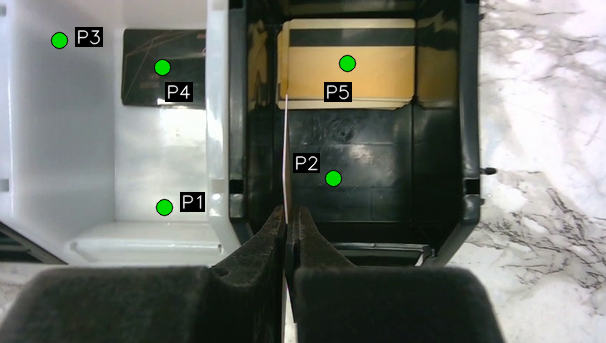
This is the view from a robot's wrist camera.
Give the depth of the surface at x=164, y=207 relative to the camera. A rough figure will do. 23 centimeters
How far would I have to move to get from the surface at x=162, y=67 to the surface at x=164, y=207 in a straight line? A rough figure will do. 10 centimeters
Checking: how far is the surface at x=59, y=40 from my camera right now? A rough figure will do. 18 centimeters
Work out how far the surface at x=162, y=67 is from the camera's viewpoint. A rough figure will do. 23 centimeters
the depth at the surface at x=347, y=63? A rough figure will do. 21 centimeters
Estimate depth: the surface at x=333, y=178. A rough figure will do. 22 centimeters
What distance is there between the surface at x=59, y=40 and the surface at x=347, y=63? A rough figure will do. 18 centimeters
